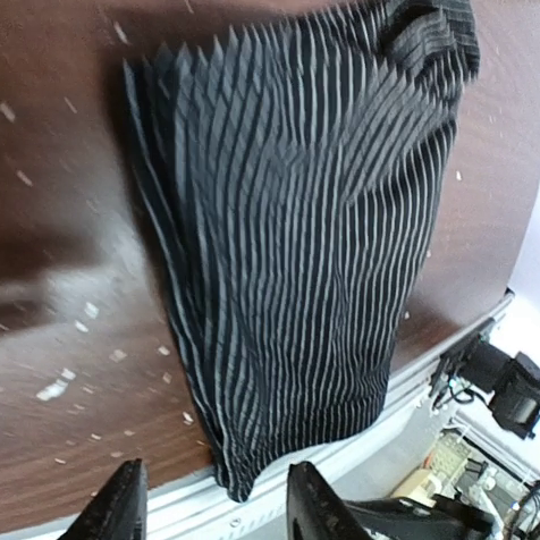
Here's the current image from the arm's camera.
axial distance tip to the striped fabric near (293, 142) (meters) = 0.080
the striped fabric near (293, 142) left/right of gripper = right
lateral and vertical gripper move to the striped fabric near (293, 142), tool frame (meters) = 0.027 to the right, 0.078 up
